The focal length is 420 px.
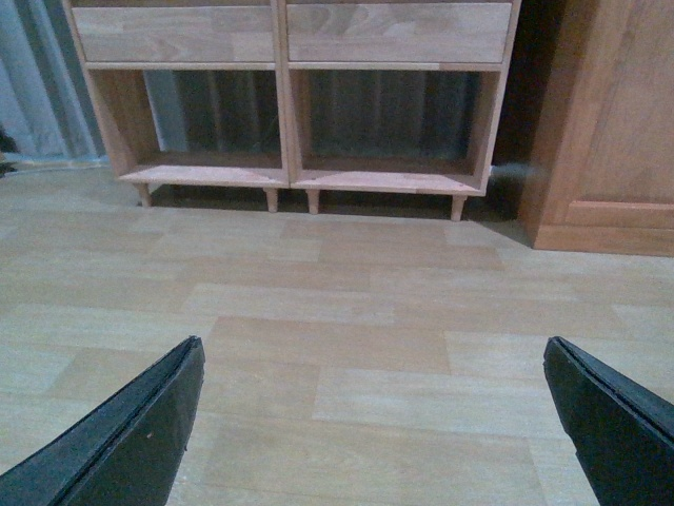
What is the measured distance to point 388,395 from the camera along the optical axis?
0.736 meters

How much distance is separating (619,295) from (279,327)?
0.781 meters

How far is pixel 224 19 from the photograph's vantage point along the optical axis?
1.078m

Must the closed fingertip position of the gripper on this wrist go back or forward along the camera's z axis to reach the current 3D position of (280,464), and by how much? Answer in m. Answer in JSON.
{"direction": "forward", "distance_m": 0.525}

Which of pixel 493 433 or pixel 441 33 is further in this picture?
pixel 441 33

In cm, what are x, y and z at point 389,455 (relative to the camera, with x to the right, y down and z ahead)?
(7.9, 30.3, 63.8)

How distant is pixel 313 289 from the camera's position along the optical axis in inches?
39.02

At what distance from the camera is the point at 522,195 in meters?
1.252

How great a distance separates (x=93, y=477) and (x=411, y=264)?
3.392 feet

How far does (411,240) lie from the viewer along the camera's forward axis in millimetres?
1165

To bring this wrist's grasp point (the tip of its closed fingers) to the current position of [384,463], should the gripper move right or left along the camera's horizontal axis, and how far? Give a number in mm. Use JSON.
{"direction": "right", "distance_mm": 64}

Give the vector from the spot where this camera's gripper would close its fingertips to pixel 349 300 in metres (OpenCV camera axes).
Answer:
(0.019, 0.075, 0.854)

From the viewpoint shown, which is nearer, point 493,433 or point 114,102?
point 493,433

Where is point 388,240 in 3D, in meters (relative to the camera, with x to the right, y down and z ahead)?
(0.141, -0.047, 1.167)

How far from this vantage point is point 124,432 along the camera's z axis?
7.0 centimetres

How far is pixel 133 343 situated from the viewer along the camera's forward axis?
840 millimetres

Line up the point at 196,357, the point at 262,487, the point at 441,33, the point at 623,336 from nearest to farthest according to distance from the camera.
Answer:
the point at 196,357, the point at 262,487, the point at 623,336, the point at 441,33

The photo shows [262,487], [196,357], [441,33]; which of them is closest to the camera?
[196,357]

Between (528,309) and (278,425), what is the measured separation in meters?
0.596

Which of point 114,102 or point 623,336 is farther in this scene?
point 114,102

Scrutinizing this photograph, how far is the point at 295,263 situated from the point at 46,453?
1017mm

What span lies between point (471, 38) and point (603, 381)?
3.790 ft

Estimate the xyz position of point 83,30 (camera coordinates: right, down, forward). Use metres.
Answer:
(-0.691, -0.621, 1.132)

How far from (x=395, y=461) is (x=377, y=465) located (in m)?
0.028

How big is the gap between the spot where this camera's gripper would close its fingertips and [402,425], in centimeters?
64.3

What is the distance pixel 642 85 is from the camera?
0.957 meters

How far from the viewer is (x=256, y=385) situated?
754 mm
